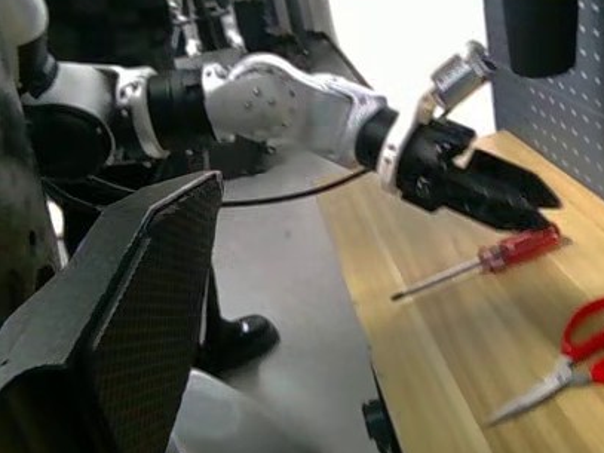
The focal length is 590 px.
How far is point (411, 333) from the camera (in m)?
0.500
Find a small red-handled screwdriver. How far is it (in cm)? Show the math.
Position in the image: (533, 242)
Endpoints: (393, 300), (560, 231)
Size in the image = √((560 − 393)² + (300 − 231)²) = 181 px
True size ≈ 17.9 cm
Depth = focal length × true size ÷ size in the image = 590 × 17.9 ÷ 181 = 58.3 cm
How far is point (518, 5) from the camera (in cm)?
50.0
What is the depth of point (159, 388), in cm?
7.3
